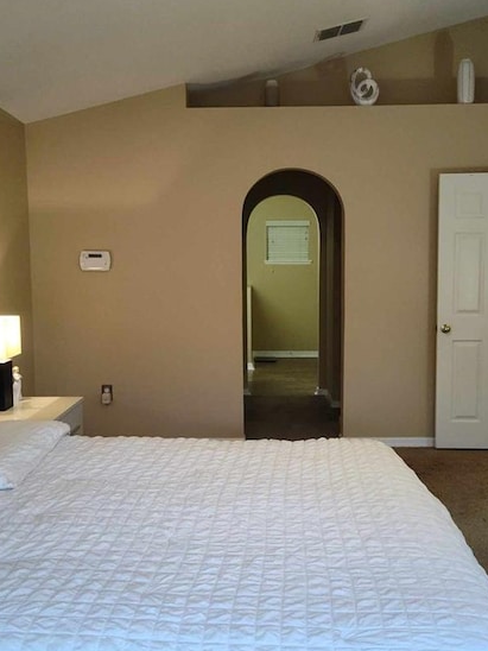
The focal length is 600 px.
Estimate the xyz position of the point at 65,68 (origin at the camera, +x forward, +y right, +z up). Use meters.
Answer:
(3.48, -1.04, 1.51)

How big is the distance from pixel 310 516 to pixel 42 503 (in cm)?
89

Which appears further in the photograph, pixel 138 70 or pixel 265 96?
pixel 265 96

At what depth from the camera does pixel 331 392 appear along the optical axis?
19.4ft

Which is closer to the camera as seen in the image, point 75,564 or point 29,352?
point 75,564

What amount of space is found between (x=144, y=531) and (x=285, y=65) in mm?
3728

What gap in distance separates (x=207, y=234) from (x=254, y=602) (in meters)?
3.24

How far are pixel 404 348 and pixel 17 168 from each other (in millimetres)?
3060

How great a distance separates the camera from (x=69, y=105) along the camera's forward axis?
162 inches

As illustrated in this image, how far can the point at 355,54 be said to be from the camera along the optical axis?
15.0ft

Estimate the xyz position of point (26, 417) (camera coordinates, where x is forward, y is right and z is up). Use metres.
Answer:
(3.17, -1.15, -0.49)

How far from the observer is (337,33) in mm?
3994

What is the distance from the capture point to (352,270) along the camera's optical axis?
440 cm

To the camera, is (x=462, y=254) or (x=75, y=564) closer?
(x=75, y=564)

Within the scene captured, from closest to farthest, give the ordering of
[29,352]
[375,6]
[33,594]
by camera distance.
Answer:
[33,594], [375,6], [29,352]

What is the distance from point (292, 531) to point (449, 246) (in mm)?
3080

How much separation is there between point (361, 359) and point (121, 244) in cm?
197

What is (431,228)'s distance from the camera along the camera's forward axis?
4379 millimetres

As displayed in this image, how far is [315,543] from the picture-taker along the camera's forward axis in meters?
1.68

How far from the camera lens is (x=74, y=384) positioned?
4451 mm

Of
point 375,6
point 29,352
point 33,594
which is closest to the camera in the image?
point 33,594

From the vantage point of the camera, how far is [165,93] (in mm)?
4264

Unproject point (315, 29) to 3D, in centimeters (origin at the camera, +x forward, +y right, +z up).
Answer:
(381, 46, 190)
